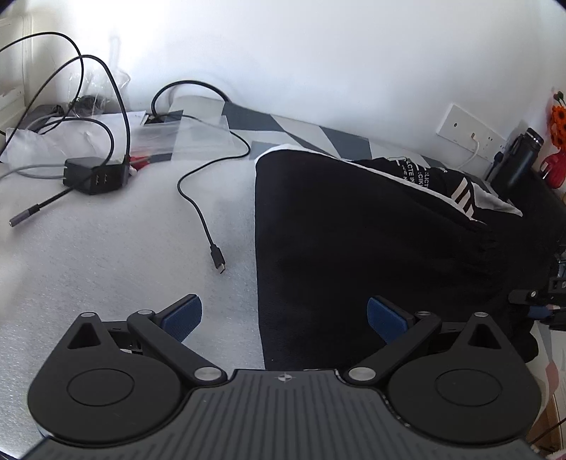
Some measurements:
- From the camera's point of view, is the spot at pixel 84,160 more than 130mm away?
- yes
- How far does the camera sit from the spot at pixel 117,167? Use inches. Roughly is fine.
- Around 9in.
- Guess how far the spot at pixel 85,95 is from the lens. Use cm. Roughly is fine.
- The depth is 31cm.
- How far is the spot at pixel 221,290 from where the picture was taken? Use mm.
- Depth: 188mm.
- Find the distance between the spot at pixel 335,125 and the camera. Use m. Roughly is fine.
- 0.48m from the camera.
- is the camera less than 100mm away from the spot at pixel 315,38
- no
